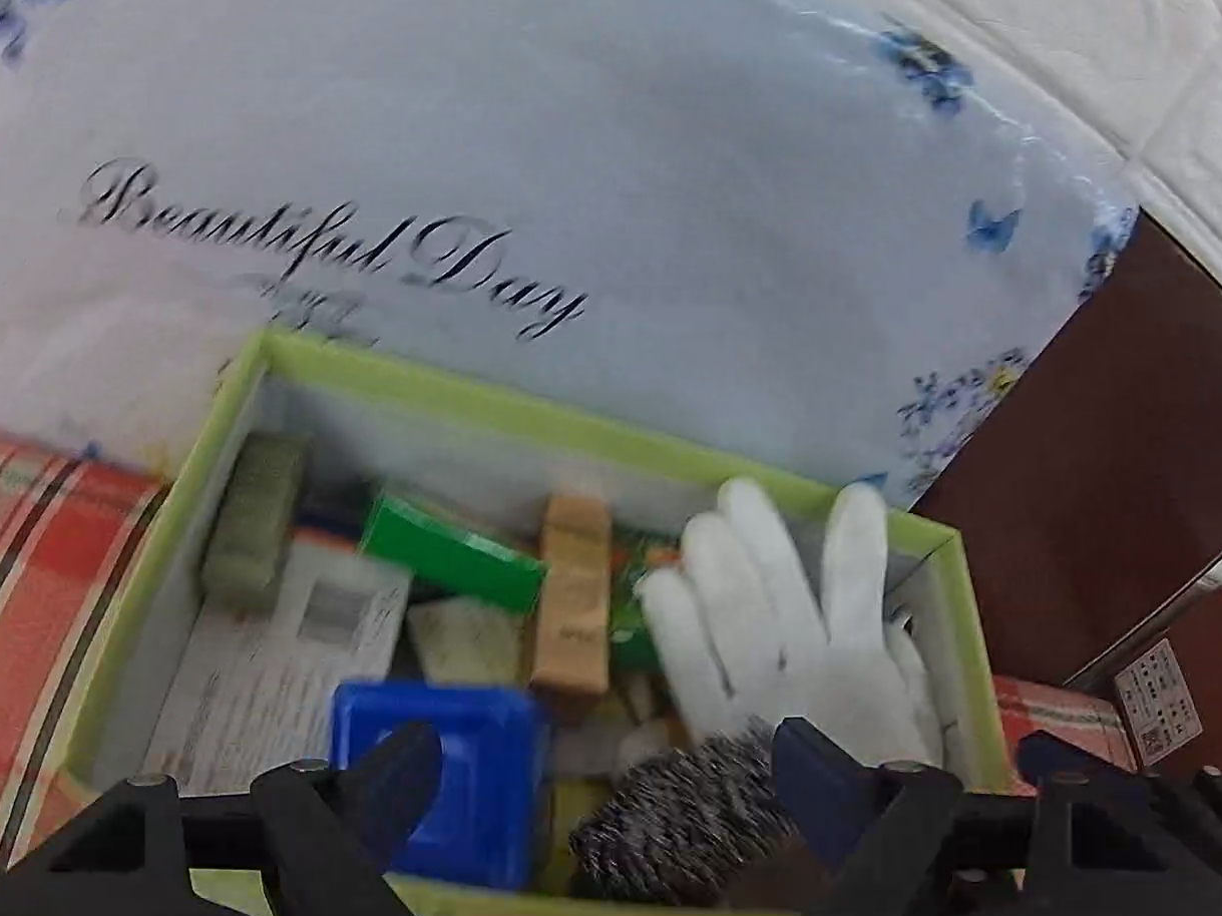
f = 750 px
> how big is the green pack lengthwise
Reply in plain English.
The actual length of the green pack is close to 0.063 meters.
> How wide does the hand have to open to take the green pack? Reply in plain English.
The width of the green pack is 0.022 meters.
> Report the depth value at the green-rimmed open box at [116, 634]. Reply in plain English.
The camera's distance to the green-rimmed open box at [116, 634] comes out to 0.152 meters.
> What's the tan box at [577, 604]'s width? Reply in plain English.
A gripper closing on the tan box at [577, 604] needs an opening of about 0.024 meters.
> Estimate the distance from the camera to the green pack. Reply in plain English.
The estimated depth of the green pack from the camera is 0.233 meters.
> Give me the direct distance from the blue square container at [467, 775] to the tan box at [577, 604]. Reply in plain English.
A straight line from the blue square container to the tan box at [577, 604] would be 0.083 meters long.
